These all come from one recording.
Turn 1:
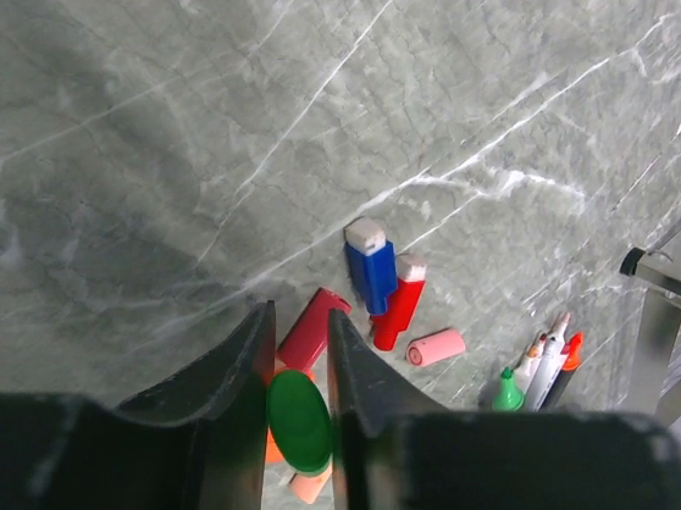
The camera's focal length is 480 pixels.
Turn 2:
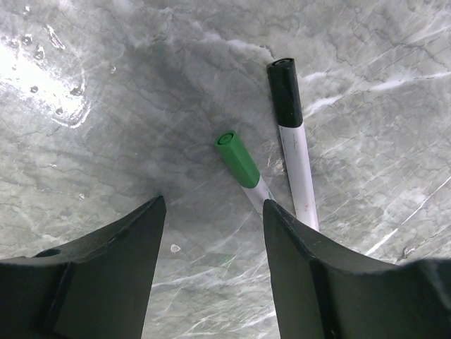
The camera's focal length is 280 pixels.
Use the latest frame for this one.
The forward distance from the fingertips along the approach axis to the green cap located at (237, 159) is 1 centimetre.
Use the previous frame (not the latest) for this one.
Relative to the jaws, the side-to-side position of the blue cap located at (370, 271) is 2 centimetres to the right.
